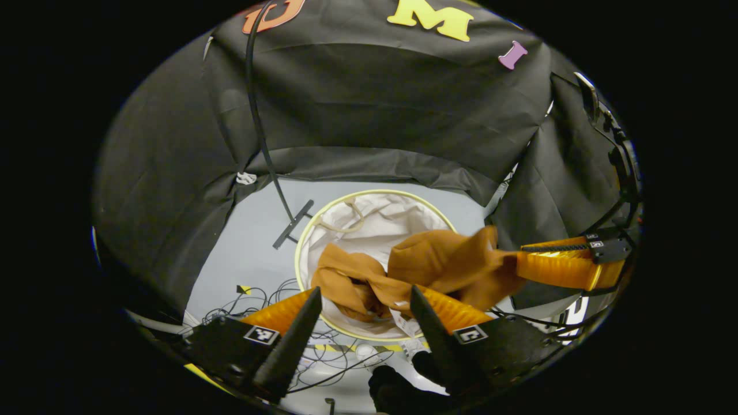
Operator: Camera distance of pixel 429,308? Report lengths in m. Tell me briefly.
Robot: 0.105 m from the camera.
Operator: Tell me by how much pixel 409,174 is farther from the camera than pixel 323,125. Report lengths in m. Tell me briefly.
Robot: Just about 0.236 m.
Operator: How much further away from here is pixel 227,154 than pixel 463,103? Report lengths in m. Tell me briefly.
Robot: Pixel 227,154 sits 0.167 m further back.
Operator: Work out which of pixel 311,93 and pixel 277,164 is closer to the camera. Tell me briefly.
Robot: It looks like pixel 311,93 is nearer.
